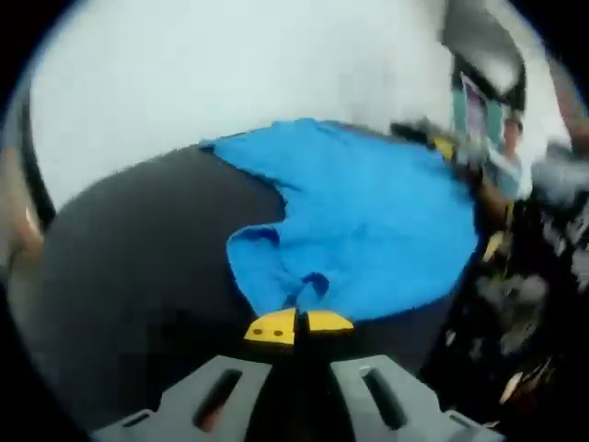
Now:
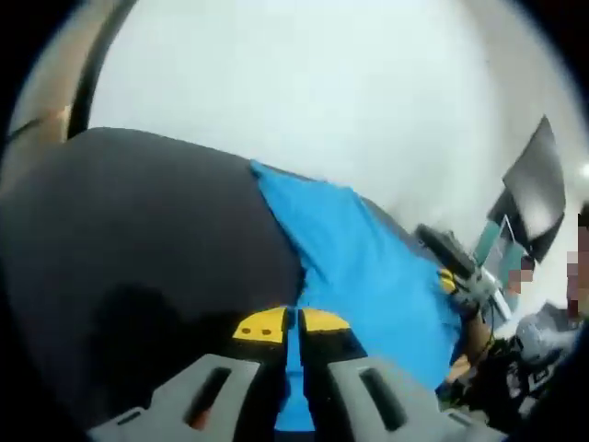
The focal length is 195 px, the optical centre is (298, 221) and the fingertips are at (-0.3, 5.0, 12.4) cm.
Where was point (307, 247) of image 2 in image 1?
[282, 178]
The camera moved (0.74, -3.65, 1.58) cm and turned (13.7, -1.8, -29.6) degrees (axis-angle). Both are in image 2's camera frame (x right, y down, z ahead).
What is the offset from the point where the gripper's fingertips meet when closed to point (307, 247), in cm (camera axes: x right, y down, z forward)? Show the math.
Match in image 1: (282, 178)
Lens distortion: small
Corrected for the turn = (282, 178) rotated by (-13.7, 1.8, 29.6) degrees = (299, 223)
Disparity in y = 223 - 247 = -24 px
Pixels from centre = 223 - 221 = 2 px
Depth = (focal length * move down - pixels from centre * move ahead) / disparity = (195 * (-3.65) - 2 * 1.58) / (-24) = (-711.75 - 3.16) / (-24) = -714.91 / (-24) = 29.8 cm
Right of the camera = (x - centre x) * depth / focal length = (307 - 298) * 29.8 / 195 = 1.4 cm
Down from the camera = (y - centre y) * depth / focal length = (247 - 221) * 29.8 / 195 = 4.0 cm
From the fingertips = (right, down, depth) - fingertips = (1.4, 4.0, 29.8) - (-0.3, 5.0, 12.4) = (1.7, -1.0, 17.4) cm
Is that point where the fingertips would close? no
